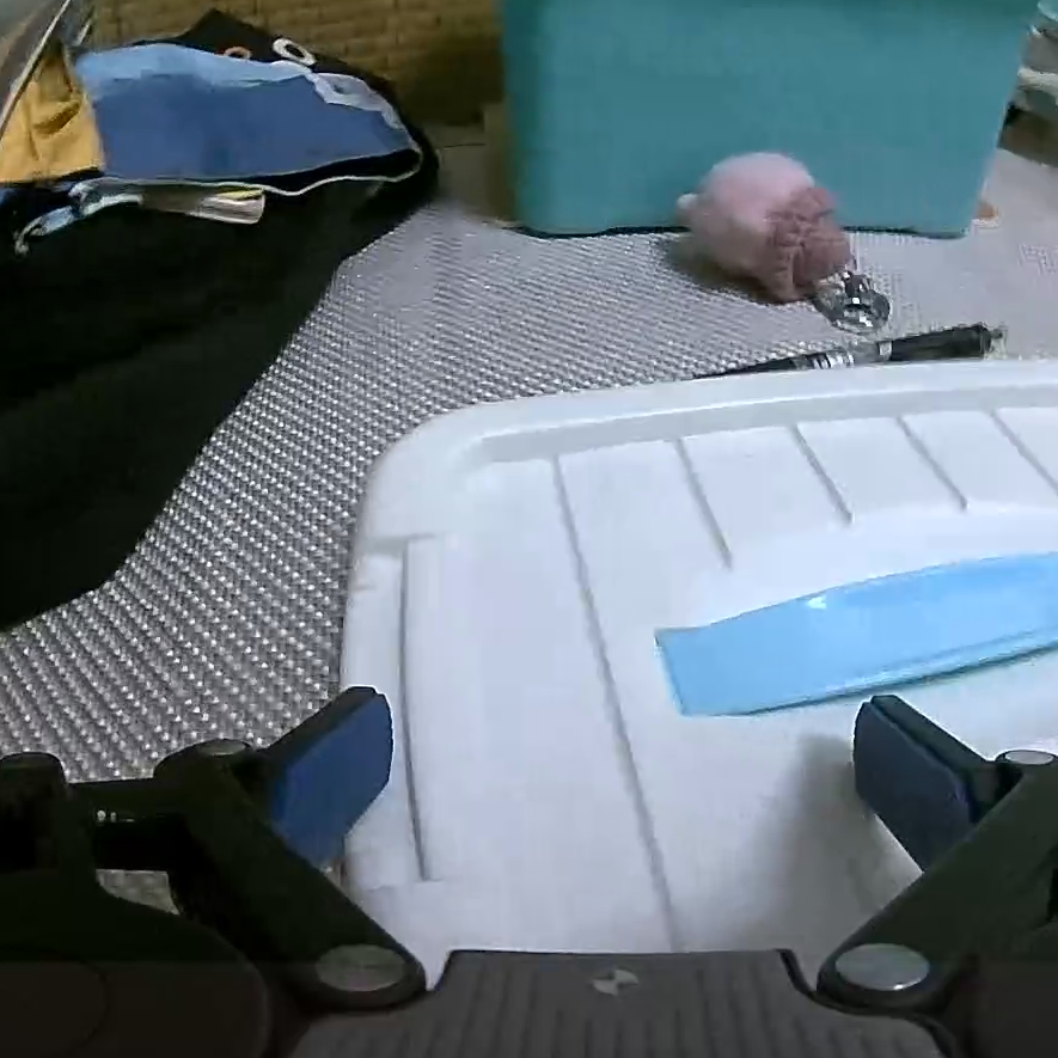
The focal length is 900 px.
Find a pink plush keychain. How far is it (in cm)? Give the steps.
Pixel: (757, 216)
Edges: (714, 167), (819, 281)
Span in pixels = √((819 − 714)² + (281 − 167)²) = 155 px
Actual span ≈ 5.8 cm
Depth = focal length × actual span / span in pixels = 900 × 5.8 / 155 = 33.7 cm
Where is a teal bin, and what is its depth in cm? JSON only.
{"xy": [691, 17], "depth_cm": 30.3}
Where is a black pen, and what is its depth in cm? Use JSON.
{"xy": [983, 335], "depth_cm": 29.8}
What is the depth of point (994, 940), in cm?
6.4
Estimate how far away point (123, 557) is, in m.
0.210
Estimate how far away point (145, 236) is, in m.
0.285
